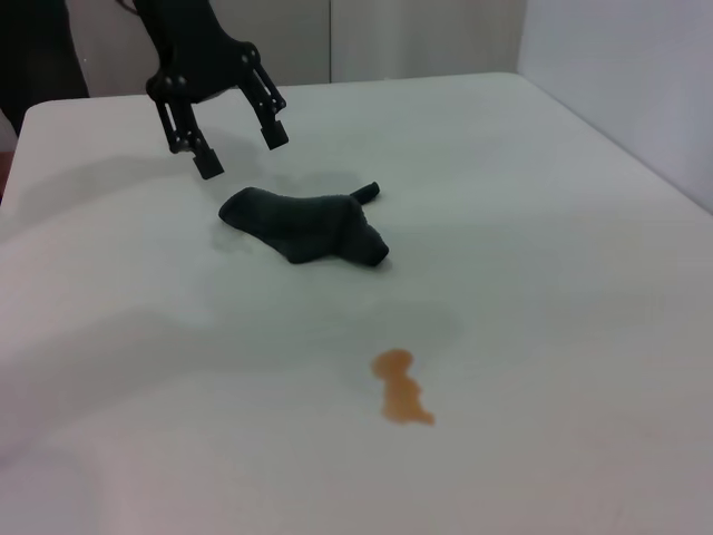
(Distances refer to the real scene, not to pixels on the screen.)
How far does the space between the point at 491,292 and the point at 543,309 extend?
3.8 cm

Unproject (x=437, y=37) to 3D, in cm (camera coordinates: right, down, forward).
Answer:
(13.5, -42.8, 124.9)

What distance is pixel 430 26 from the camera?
126.4cm

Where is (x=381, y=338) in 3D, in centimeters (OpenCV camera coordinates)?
(1.2, 4.5, 44.5)

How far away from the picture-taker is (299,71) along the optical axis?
174.5cm

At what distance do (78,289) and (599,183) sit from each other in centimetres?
46.0

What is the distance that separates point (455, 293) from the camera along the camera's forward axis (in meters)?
0.49

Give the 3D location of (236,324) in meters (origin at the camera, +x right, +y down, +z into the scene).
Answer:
(-0.085, 0.037, 0.451)

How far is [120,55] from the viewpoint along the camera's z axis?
163.4 cm

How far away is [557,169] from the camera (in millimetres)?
655

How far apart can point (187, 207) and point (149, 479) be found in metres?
0.28

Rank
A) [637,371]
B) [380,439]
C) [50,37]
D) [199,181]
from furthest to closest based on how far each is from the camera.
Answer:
[50,37], [199,181], [637,371], [380,439]

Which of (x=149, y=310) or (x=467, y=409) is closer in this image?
(x=467, y=409)

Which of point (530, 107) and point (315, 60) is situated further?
point (315, 60)

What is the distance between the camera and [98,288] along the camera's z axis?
0.48 m

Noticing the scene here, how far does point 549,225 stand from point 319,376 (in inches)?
10.37

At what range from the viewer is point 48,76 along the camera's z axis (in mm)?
1290

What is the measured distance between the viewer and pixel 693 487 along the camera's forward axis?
36.2cm

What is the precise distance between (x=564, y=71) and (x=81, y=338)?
59.5 centimetres

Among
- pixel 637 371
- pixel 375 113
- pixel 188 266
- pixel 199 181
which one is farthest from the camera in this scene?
pixel 375 113

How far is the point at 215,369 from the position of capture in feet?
1.36

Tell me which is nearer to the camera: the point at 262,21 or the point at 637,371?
the point at 637,371

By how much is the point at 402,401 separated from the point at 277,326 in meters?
0.10
